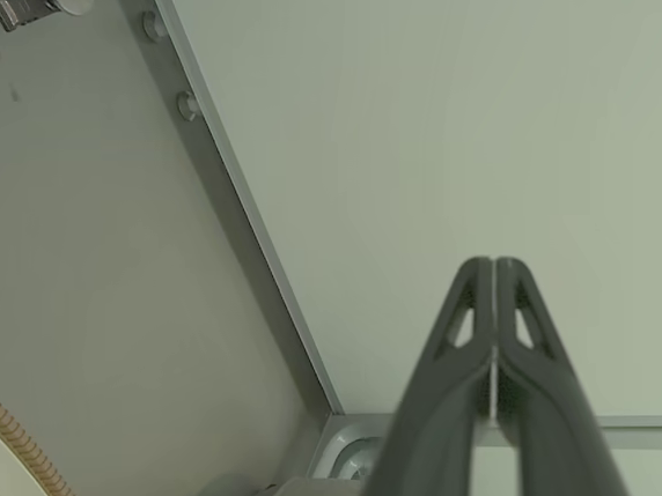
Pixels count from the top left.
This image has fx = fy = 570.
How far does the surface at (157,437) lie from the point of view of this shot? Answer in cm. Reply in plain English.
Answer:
The distance between the lens and the surface at (157,437) is 73.9 centimetres.
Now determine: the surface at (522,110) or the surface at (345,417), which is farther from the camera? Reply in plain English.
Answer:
Comparing how far the surface at (522,110) and the surface at (345,417) are from the camera, the farther is the surface at (345,417).
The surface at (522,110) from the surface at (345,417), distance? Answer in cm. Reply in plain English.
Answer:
The surface at (522,110) and the surface at (345,417) are 63.0 centimetres apart.
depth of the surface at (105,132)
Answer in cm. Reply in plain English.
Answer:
From the viewpoint of this photo, the surface at (105,132) is 70.1 centimetres away.
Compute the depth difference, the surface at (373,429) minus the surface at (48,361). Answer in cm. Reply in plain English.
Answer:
Along the depth axis, the surface at (373,429) lies beyond the surface at (48,361) by 36.5 centimetres.
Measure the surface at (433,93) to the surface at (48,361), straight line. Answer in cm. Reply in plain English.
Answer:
The distance of the surface at (433,93) from the surface at (48,361) is about 47.7 centimetres.
